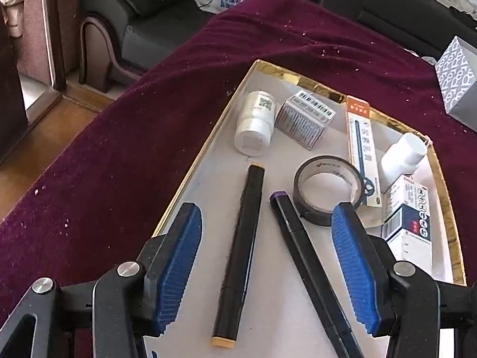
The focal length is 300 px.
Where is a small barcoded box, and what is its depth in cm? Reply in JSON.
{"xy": [307, 116], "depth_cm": 27.7}
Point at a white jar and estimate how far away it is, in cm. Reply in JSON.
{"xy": [255, 124], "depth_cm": 24.8}
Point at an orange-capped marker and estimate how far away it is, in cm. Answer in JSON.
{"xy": [240, 255], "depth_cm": 18.0}
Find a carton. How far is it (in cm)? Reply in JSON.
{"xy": [408, 215], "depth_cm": 22.7}
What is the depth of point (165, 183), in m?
0.21
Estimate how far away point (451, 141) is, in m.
0.43
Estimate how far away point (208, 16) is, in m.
1.25
